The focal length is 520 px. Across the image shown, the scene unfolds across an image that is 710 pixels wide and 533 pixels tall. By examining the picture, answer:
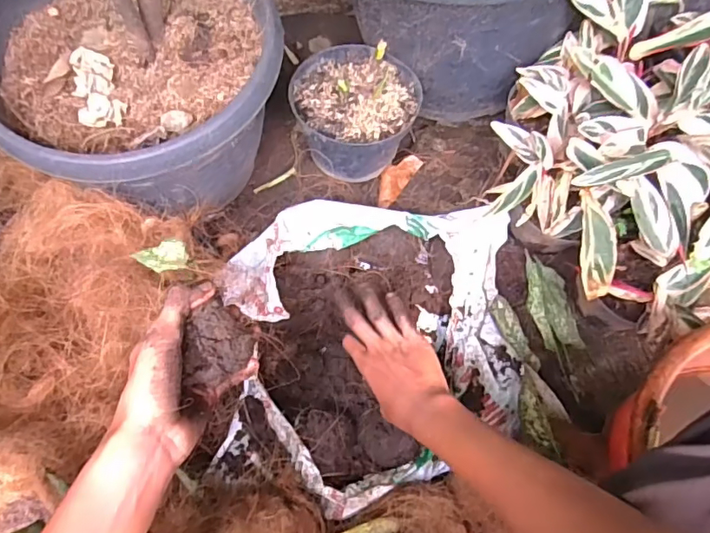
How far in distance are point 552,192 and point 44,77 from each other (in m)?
0.62

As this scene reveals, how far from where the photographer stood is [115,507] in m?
0.32

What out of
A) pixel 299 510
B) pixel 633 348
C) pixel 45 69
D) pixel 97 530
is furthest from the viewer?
pixel 633 348

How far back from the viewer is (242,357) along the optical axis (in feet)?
1.33

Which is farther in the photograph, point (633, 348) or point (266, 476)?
point (633, 348)

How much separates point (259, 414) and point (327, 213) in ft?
0.84

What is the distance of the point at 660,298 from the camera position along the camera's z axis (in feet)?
1.94

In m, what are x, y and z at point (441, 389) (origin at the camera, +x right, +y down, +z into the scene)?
(0.084, 0.119, 0.509)

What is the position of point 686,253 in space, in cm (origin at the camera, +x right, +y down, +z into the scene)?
(36.8, -1.5, 58.5)

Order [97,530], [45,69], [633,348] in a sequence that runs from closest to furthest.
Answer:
[97,530]
[45,69]
[633,348]

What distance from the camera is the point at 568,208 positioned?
0.63m

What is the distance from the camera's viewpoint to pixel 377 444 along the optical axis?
60.7 centimetres

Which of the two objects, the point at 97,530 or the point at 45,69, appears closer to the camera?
the point at 97,530

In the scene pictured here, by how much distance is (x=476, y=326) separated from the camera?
2.134 ft

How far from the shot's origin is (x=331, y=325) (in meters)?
0.68

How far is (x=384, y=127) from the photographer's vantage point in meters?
0.68

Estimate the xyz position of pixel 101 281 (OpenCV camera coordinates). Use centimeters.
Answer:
(-26.2, 1.6, 53.1)

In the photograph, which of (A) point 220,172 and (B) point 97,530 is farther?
(A) point 220,172

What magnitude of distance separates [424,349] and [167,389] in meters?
0.28

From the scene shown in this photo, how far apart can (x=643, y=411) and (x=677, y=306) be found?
0.541 feet

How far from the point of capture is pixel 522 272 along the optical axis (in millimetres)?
714

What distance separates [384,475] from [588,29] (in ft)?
1.98

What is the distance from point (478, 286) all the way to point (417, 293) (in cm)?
8.4
